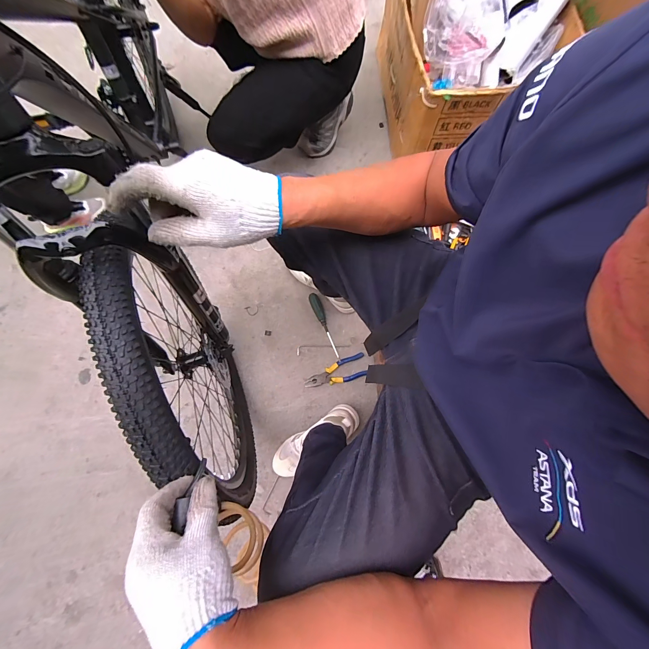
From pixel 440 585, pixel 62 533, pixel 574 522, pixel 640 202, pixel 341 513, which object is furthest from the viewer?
pixel 62 533

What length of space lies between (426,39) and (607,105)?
852mm

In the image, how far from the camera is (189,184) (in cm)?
27.0

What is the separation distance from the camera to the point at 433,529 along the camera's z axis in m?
0.364

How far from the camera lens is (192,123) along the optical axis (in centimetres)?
105.2

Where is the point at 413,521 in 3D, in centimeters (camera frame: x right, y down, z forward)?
(10.8, 24.0, 35.7)

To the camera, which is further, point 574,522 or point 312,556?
point 312,556

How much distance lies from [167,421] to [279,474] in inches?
21.87

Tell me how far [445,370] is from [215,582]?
1.045 ft

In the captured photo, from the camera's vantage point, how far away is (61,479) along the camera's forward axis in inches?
32.59

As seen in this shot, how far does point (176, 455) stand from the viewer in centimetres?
33.9

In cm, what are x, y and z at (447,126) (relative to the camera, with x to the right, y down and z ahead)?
(35.2, -56.6, 84.2)

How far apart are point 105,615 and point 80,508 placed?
0.267m

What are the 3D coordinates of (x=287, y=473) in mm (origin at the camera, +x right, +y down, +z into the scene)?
(-99, 403, 794)

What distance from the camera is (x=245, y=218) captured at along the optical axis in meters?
0.300

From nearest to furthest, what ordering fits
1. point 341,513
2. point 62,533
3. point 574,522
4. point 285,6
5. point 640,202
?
point 640,202 < point 574,522 < point 341,513 < point 285,6 < point 62,533

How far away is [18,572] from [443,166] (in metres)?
1.346

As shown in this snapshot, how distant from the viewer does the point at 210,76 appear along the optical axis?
45.42 inches

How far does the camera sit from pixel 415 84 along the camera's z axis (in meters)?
0.816

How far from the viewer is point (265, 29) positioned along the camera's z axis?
2.226ft

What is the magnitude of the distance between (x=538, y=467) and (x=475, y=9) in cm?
108.2

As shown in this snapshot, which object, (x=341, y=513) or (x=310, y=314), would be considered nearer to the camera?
(x=341, y=513)
